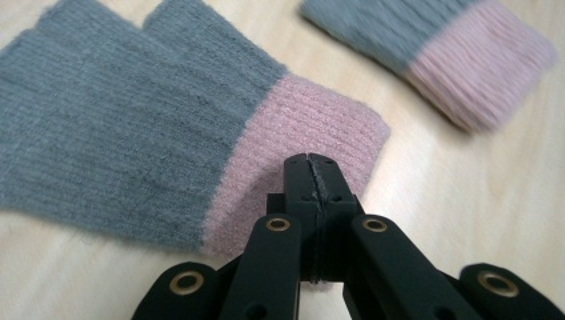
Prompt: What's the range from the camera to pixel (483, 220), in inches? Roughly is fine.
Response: 5 in from the camera.

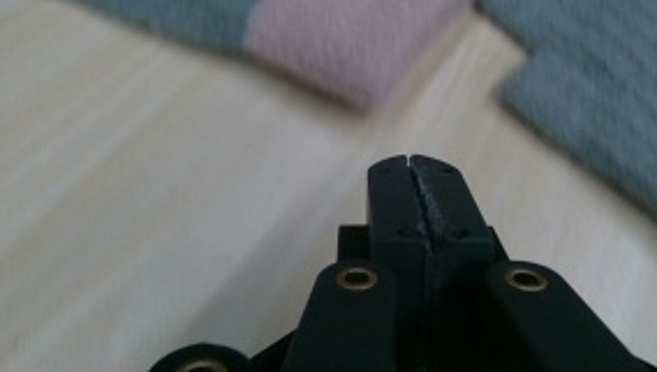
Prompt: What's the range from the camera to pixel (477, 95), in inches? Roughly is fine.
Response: 7 in from the camera.

